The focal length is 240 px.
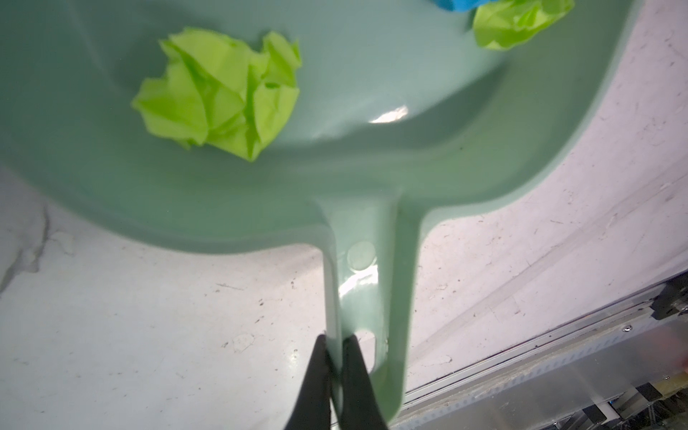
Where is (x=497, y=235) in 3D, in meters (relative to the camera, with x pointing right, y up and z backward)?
(0.093, -0.013, -0.140)

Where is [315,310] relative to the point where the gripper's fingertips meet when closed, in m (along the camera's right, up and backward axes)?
(-0.012, -0.003, -0.048)

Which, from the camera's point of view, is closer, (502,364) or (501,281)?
(501,281)

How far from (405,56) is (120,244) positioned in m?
0.122

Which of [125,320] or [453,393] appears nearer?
[125,320]

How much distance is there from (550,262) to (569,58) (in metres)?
0.144

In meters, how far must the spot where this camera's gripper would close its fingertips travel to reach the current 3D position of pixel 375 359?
0.015

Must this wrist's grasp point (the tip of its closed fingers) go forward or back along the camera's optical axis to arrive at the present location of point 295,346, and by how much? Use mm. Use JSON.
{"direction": "forward", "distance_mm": 64}

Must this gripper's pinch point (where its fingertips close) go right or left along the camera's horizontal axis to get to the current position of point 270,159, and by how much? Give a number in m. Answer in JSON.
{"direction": "left", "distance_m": 0.022}

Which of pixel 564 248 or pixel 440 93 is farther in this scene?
pixel 564 248

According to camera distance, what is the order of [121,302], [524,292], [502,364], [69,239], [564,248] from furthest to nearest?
1. [502,364]
2. [524,292]
3. [564,248]
4. [121,302]
5. [69,239]

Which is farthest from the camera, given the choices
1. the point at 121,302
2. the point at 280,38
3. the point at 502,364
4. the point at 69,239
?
the point at 502,364

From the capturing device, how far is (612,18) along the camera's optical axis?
6.5 cm

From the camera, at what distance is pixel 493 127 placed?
87mm

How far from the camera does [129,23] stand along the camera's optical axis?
61 millimetres

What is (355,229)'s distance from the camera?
0.072m

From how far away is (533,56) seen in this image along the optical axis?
80 mm

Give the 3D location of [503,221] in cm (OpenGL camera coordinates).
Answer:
(9.2, -0.5, -13.4)

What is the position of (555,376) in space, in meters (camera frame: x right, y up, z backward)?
(0.307, -0.216, -0.339)

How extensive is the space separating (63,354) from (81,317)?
0.101ft

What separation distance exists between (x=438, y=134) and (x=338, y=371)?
8.4 cm

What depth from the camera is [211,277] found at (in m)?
0.112

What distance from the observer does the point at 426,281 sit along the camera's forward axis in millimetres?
150

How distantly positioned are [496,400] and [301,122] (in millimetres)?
444

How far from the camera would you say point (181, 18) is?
0.205ft

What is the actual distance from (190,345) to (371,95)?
0.498ft

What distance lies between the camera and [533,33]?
71 mm
